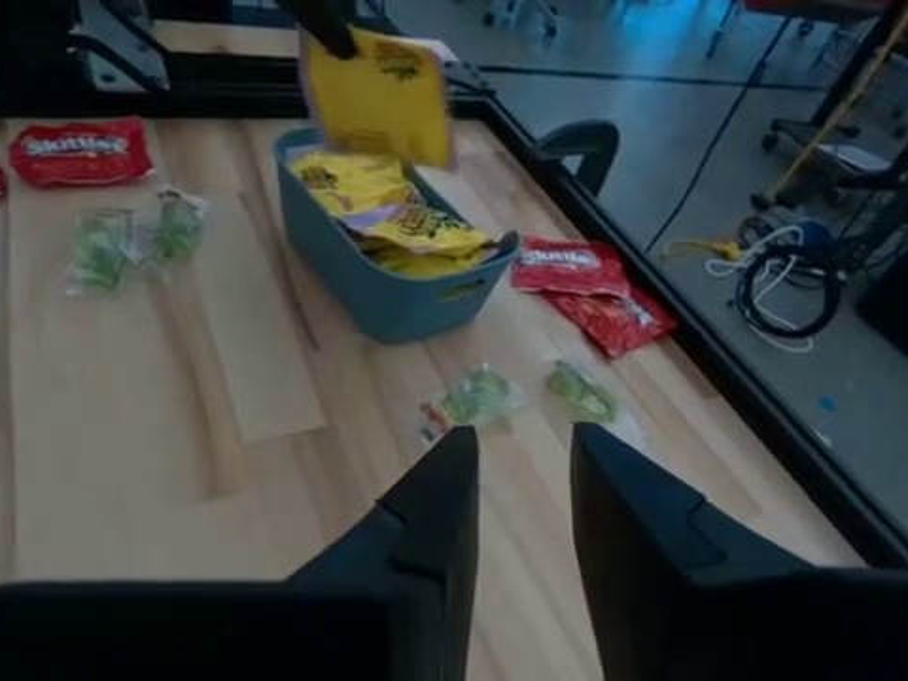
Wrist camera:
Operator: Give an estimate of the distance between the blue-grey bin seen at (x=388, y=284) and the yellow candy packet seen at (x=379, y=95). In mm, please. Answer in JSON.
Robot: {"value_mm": 91}
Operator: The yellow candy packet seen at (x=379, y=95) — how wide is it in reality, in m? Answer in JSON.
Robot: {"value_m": 0.067}
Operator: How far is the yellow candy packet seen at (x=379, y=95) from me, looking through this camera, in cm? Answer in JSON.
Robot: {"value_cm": 28.0}
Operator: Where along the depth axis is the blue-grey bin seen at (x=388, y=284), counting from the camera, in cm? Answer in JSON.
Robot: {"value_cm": 31.8}
